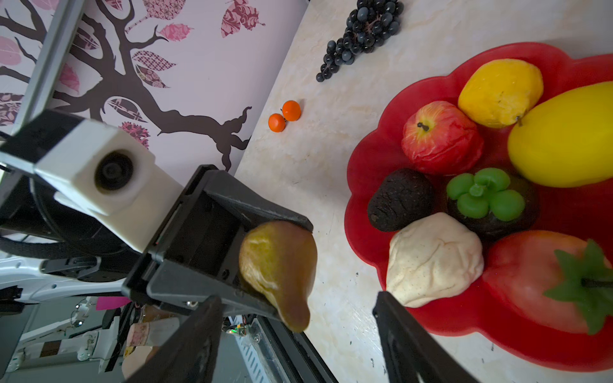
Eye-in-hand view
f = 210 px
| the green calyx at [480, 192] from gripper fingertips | 16.4 centimeters. |
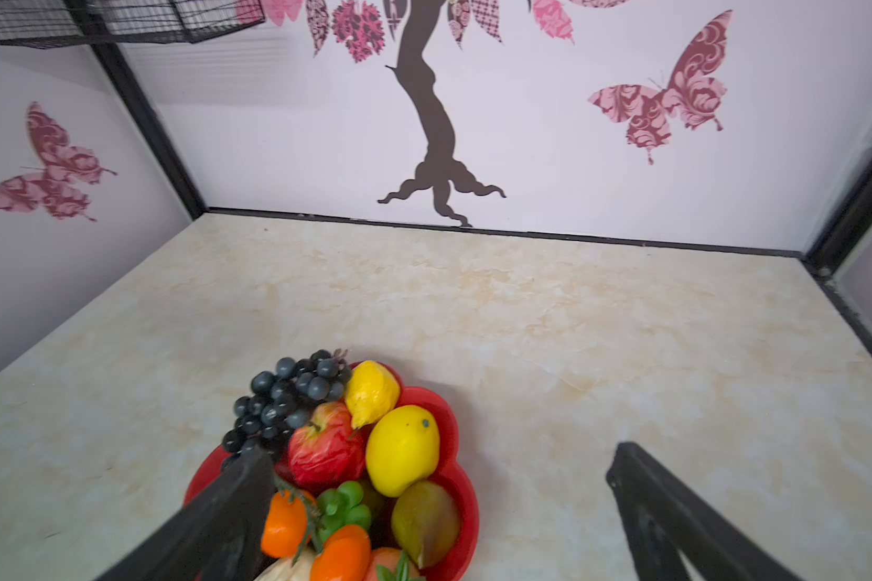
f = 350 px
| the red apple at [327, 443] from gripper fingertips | 26.7 centimeters. |
